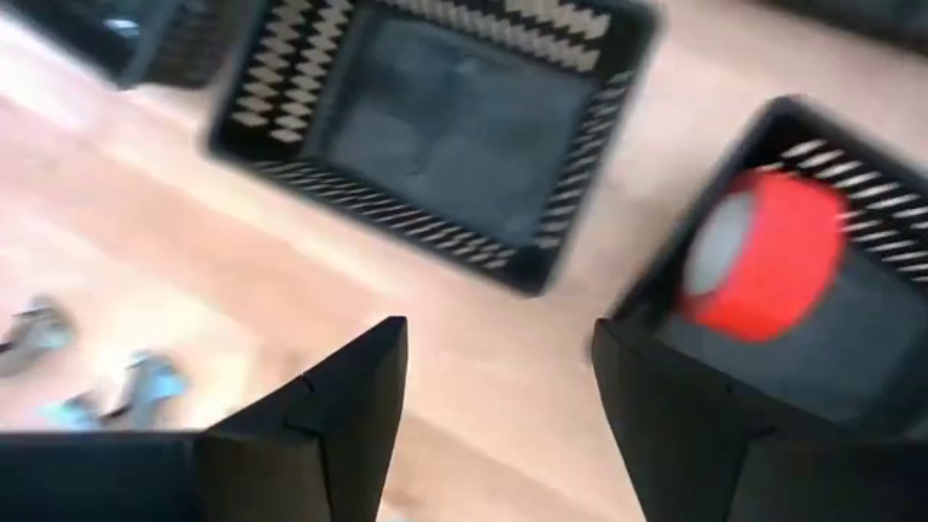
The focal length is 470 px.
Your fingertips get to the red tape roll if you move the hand 9.3 cm right, 0.6 cm up and 5.3 cm forward.
